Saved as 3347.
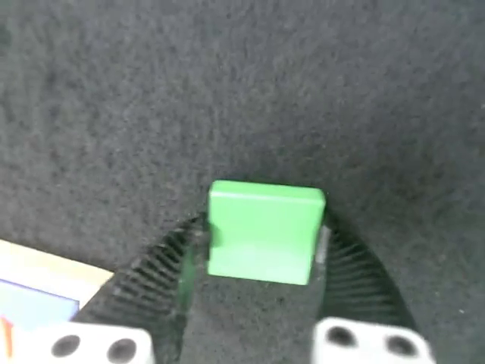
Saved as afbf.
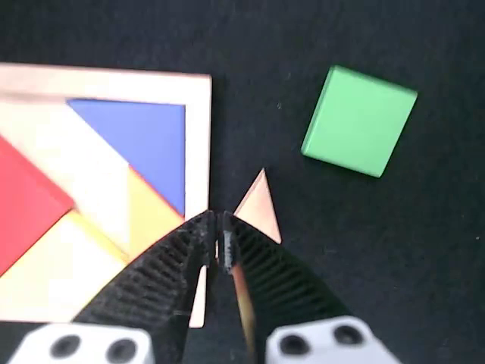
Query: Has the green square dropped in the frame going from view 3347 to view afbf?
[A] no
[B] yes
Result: A
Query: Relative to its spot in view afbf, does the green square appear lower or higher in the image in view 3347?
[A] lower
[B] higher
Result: A
